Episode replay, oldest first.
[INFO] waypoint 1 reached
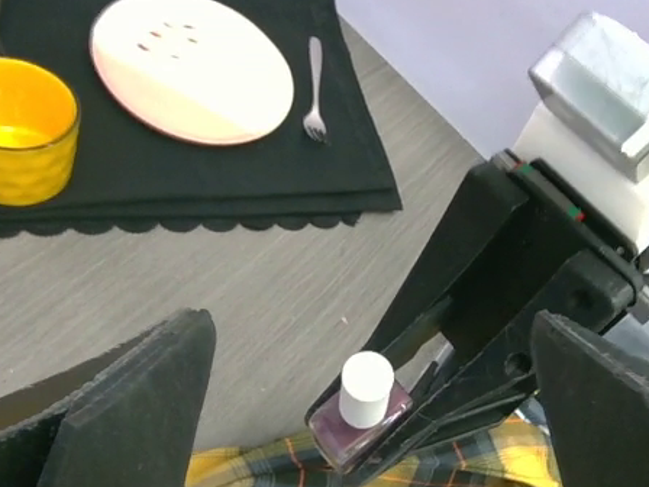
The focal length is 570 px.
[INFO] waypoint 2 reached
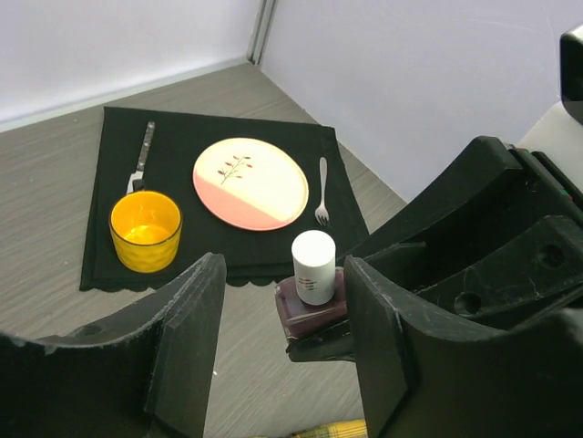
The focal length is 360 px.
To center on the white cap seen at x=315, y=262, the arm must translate right.
